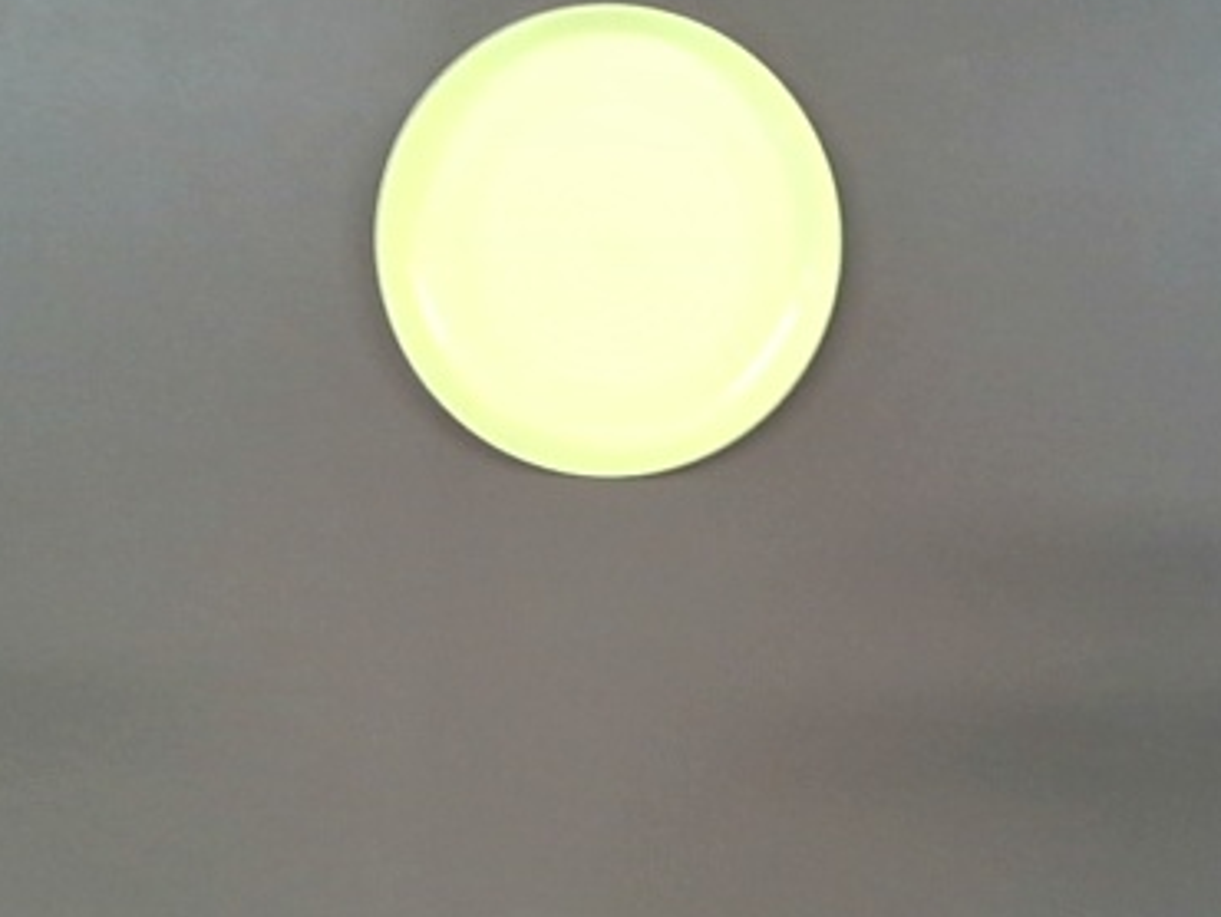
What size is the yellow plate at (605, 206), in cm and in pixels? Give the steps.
Actual size ≈ 18.5 cm
Edge pixels: (608, 4), (608, 473)
Apparent size = 473 - 4 = 469 px
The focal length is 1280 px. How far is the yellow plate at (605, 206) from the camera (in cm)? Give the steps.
Depth = focal length · actual size / apparent size = 1280 · 18.5 / 469 = 50.5 cm
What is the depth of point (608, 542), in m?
0.552
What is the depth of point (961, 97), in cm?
50.9
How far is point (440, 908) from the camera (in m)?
0.592
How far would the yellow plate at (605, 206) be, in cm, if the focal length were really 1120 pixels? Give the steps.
Depth = focal length · actual size / apparent size = 1120 · 18.5 / 469 = 44.2 cm
